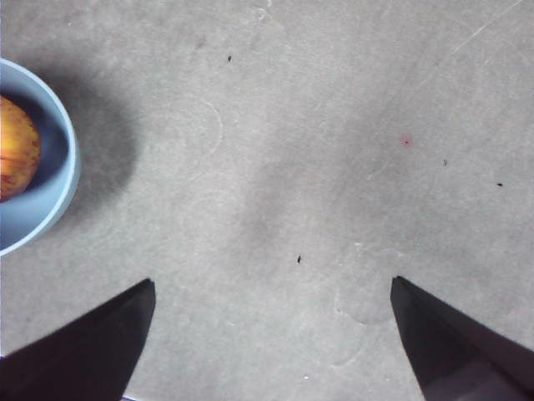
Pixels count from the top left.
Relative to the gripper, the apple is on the left.
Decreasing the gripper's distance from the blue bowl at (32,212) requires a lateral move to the left.
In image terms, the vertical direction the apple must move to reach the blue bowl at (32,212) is down.
